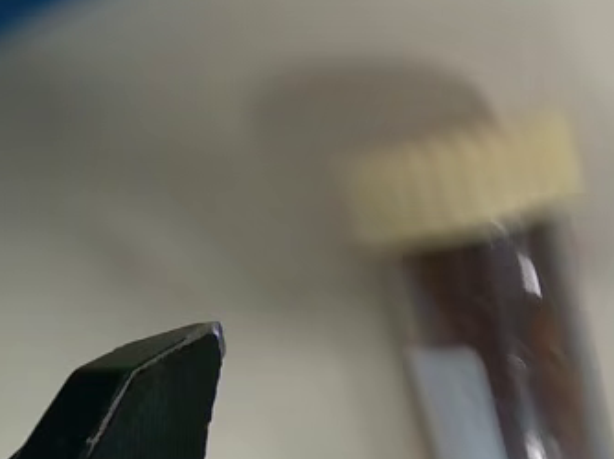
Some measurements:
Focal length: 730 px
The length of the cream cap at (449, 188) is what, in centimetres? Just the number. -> 3.5
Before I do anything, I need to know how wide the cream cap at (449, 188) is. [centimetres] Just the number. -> 1.7
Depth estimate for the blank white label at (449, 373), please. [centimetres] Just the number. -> 11.3
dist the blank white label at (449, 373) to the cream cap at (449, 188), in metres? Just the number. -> 0.029
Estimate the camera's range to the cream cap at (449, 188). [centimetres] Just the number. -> 10.5
